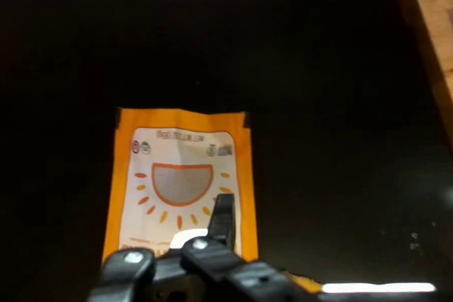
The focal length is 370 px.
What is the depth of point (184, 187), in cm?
36.7
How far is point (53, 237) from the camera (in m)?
0.344
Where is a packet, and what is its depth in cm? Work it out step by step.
Pixel: (178, 178)
Edges: (111, 183), (252, 185)
Span in pixels = √((252 - 111)² + (185 - 183)²) = 141 px
Actual span ≈ 13.7 cm
Depth = focal length · actual span / span in pixels = 370 · 13.7 / 141 = 36.0 cm
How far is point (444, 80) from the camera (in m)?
0.447
